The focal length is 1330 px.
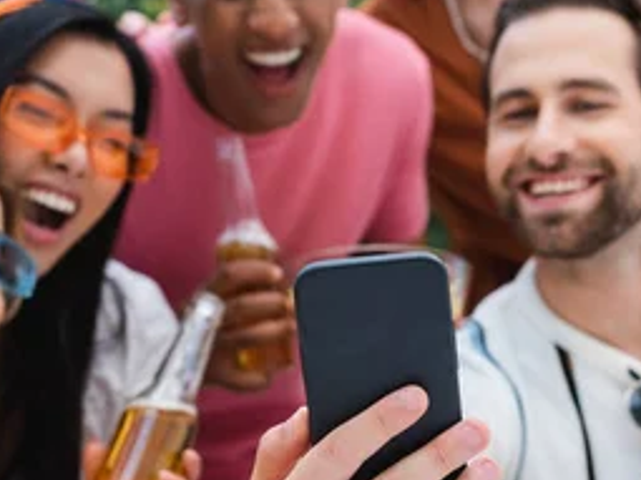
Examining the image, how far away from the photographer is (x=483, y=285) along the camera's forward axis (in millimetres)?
3324

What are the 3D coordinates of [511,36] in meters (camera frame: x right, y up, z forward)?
(0.36, 0.39, 2.51)

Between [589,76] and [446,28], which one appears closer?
[589,76]

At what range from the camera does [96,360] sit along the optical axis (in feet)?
9.04

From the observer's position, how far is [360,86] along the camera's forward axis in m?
2.98

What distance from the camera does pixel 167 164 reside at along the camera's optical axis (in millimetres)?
2855

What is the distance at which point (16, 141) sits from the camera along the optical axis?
2430 mm

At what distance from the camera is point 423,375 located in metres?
1.38

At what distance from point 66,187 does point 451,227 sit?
1264 mm

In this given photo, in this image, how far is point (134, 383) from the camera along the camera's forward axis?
9.00ft

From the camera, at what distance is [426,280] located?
136cm

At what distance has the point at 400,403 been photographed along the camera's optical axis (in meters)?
1.35

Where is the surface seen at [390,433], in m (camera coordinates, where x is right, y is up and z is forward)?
(0.07, -0.20, 1.35)

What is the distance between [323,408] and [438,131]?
1949mm

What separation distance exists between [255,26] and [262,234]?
42cm

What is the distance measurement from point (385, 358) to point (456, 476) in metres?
0.16

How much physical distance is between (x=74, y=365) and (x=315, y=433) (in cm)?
124

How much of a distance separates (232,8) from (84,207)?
20.9 inches

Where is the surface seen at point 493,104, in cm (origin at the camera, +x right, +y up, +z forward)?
(33, 26, 249)
